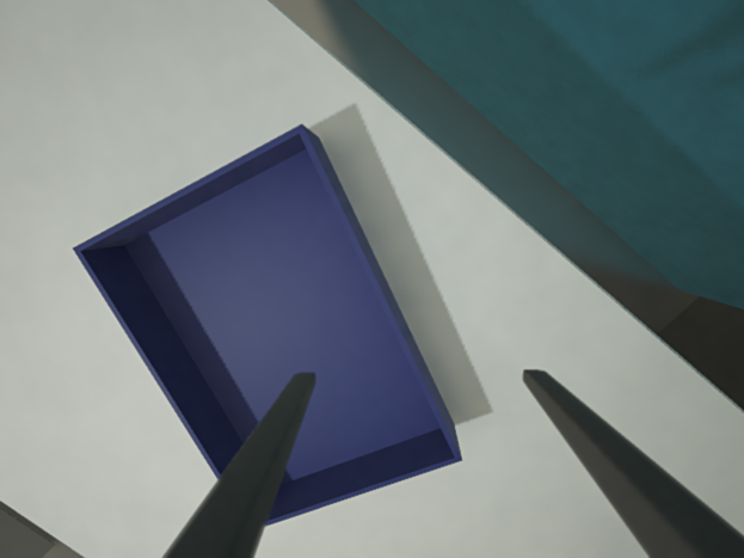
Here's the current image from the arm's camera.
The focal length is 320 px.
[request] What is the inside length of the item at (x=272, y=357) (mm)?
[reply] About 249 mm.
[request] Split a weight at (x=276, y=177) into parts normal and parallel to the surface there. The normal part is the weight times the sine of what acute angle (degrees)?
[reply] About 90 deg.
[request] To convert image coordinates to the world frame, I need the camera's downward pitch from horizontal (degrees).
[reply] About 76 deg.
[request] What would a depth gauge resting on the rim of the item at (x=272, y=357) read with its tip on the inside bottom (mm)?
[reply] About 36 mm.
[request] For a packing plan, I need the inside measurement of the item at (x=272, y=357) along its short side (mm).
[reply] About 177 mm.
